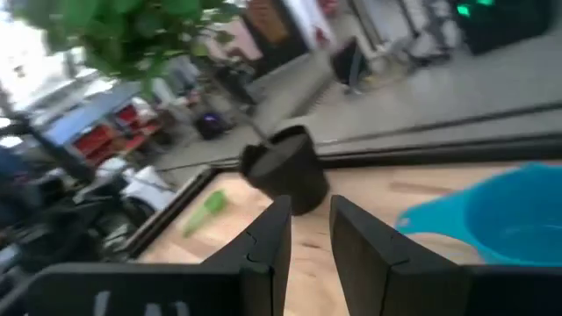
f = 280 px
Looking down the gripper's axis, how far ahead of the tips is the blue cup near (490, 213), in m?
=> 0.076 metres.
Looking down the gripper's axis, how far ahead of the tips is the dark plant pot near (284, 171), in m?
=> 0.259 metres.
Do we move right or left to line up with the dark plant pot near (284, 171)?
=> Left.
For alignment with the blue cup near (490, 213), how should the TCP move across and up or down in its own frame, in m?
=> Right by 0.135 metres, down by 0.049 metres.
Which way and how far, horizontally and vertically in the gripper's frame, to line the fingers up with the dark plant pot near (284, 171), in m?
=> Left by 0.010 metres, down by 0.095 metres.
